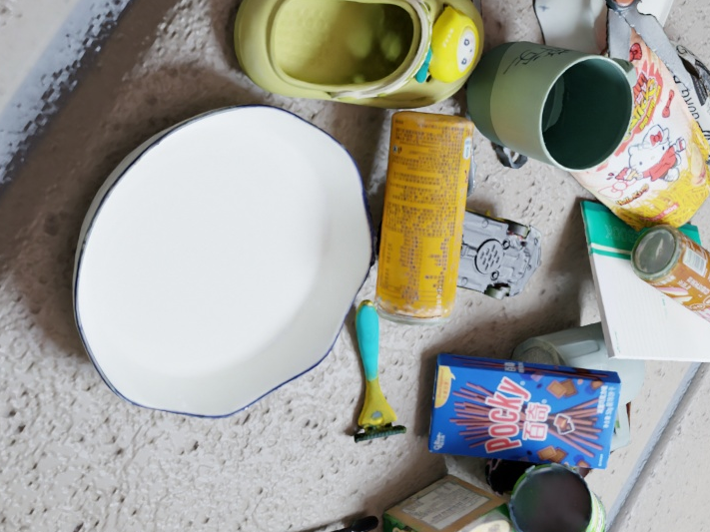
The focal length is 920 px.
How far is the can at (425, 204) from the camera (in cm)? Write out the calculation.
Endpoints: (434, 113), (414, 323)
Physical size ≈ 14.9 cm
Apparent size = sqrt((434 - 414)^2 + (323 - 113)^2) = 211 px
Distance = focal length * physical size / apparent size = 920 * 14.9 / 211 = 65.0 cm
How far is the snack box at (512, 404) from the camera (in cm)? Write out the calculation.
Endpoints: (433, 402), (616, 422)
Physical size ≈ 15.8 cm
Apparent size = sqrt((616 - 433)^2 + (422 - 402)^2) = 184 px
Distance = focal length * physical size / apparent size = 920 * 15.8 / 184 = 79.0 cm
